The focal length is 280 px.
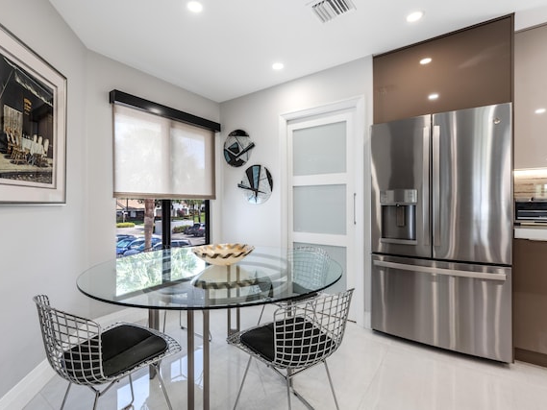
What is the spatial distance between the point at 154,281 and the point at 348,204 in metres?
2.02

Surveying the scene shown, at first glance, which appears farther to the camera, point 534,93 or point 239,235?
point 239,235

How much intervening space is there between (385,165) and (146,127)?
2.41 m

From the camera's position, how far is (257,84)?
130 inches

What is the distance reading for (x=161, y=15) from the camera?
80.4 inches

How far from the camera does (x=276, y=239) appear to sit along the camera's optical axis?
11.0 ft

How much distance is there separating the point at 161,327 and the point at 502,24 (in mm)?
3829

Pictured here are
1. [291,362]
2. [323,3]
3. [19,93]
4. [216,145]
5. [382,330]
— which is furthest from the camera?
[216,145]

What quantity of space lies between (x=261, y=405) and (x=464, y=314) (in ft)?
5.41

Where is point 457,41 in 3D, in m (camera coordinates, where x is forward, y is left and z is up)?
(2.34, -1.50, 1.34)

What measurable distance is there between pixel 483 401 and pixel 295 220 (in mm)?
2149

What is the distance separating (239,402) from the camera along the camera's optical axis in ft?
5.49

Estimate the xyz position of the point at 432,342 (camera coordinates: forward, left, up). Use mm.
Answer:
(2281, -1264, -1100)

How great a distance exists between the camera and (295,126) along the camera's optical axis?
129 inches

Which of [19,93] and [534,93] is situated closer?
[19,93]

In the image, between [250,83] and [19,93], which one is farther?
[250,83]

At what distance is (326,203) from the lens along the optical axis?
3.10 m

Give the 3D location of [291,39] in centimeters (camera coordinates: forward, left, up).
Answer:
(240, -15, 142)

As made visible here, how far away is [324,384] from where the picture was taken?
1860mm

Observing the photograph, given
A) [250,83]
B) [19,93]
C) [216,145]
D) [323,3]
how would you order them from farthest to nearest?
[216,145], [250,83], [323,3], [19,93]

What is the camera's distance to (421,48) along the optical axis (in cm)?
249

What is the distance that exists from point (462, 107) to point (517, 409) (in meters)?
2.09

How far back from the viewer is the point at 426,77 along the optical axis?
2465mm
